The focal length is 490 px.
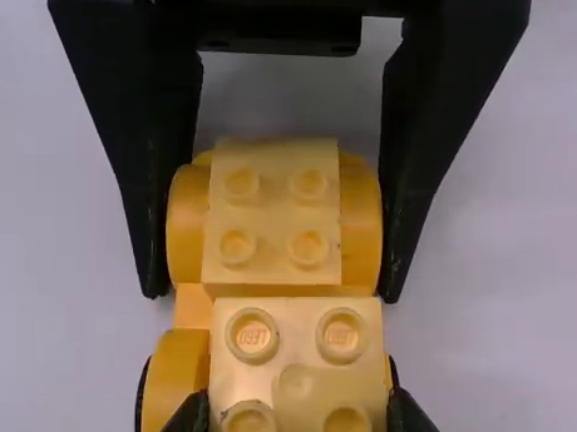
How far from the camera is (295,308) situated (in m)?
0.09

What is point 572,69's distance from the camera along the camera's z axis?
185 millimetres

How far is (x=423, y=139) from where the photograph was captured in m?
0.12

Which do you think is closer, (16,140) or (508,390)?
(508,390)

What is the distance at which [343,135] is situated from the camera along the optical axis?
172 millimetres

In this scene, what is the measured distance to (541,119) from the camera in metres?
0.17

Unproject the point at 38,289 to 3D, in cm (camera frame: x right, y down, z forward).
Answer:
(-7.6, 2.2, 14.8)

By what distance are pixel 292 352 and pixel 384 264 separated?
50 millimetres

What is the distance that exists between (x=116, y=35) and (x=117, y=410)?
9.6 cm

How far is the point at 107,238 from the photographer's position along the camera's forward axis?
0.510 feet

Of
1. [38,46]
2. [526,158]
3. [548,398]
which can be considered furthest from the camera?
[38,46]

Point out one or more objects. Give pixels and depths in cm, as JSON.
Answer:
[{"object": "yellow block", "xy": [296, 366], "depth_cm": 8.7}]

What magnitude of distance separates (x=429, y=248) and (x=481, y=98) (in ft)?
0.19

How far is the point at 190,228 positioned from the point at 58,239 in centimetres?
6.0

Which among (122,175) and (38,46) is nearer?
(122,175)

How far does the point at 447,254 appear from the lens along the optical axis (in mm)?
153

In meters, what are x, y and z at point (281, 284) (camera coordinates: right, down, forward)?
(-0.002, 0.016, 0.111)

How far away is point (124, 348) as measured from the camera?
140 mm
